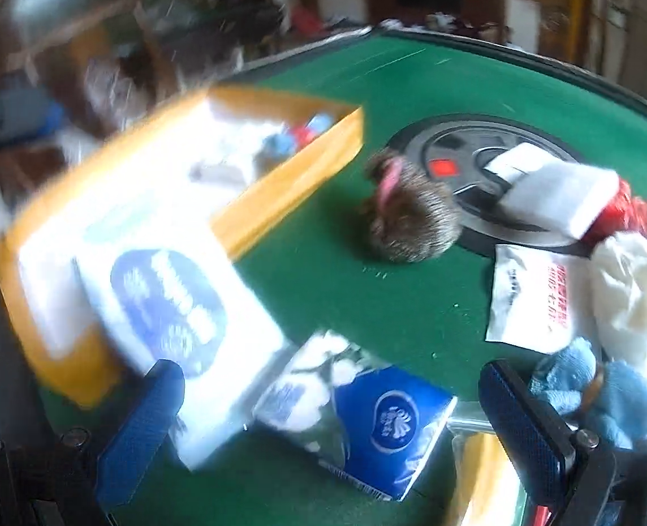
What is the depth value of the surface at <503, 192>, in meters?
about 0.251 meters
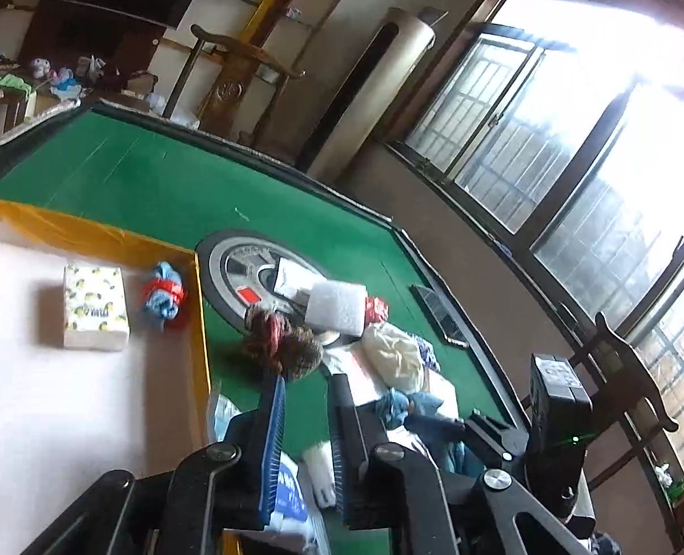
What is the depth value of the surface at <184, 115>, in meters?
about 2.033 meters
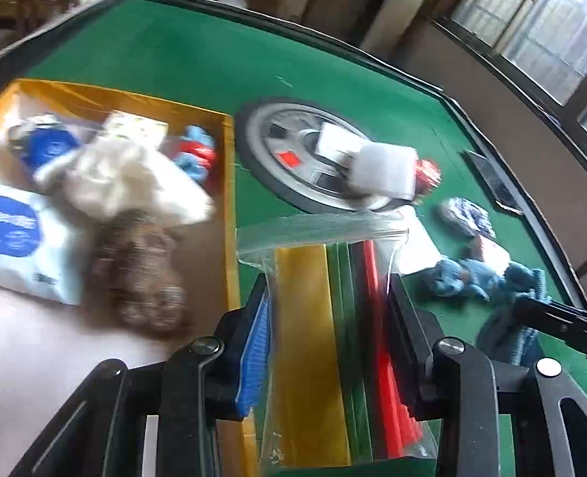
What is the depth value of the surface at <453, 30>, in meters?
about 1.660 meters
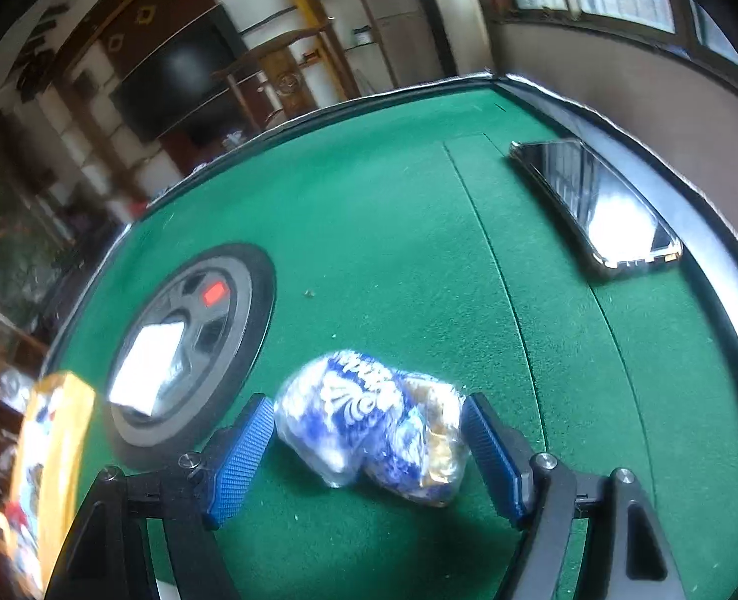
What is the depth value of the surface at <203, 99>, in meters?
about 1.708 meters
